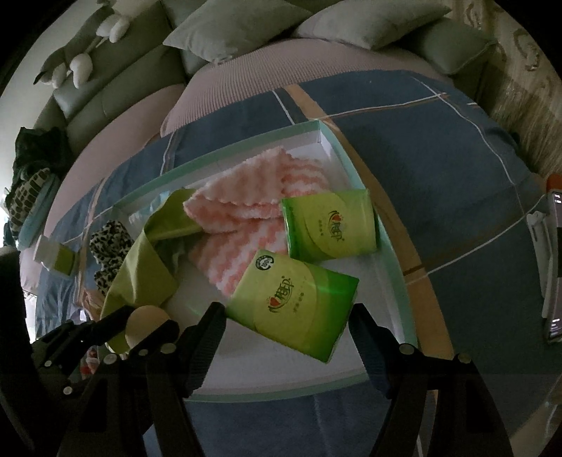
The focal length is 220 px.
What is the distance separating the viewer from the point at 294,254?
146 mm

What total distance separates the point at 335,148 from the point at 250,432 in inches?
10.21

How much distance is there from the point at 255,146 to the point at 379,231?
16.1 centimetres

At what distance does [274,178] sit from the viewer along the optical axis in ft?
0.562

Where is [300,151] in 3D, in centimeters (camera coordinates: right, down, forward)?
(1.7, -10.4, 21.7)

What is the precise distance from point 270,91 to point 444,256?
36.4 cm

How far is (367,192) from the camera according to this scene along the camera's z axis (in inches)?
5.65

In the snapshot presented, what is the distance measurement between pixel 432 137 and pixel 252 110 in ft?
0.853

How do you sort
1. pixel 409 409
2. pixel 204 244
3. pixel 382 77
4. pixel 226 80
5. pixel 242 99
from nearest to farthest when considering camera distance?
1. pixel 409 409
2. pixel 204 244
3. pixel 382 77
4. pixel 242 99
5. pixel 226 80

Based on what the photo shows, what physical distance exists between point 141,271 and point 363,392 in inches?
7.79

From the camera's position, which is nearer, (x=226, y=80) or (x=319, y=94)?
(x=319, y=94)

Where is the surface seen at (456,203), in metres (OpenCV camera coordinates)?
(0.163, -0.043, 0.155)

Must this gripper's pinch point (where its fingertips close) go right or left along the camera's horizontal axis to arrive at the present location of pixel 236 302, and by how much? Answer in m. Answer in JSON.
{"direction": "left", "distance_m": 0.027}

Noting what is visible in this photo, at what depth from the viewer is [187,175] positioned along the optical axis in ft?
0.752

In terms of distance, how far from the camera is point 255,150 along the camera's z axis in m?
0.222

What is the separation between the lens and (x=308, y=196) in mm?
146

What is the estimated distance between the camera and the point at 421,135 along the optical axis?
0.192 metres

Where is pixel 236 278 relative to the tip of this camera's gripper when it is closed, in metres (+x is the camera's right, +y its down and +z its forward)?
(-0.038, -0.013, 0.031)

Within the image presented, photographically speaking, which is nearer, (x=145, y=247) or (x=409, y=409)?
(x=409, y=409)

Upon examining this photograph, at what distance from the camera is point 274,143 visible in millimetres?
218

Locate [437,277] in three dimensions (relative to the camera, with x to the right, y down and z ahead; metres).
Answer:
(0.121, 0.024, 0.139)

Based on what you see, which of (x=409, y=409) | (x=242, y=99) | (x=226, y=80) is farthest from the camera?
(x=226, y=80)

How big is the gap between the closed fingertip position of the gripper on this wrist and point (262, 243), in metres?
0.061

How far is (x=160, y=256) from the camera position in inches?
6.66

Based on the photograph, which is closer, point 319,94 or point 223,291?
point 223,291

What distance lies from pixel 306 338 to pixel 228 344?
8.8 cm

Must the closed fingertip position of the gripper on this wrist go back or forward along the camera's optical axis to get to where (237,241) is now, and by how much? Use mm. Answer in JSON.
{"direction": "forward", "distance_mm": 48}
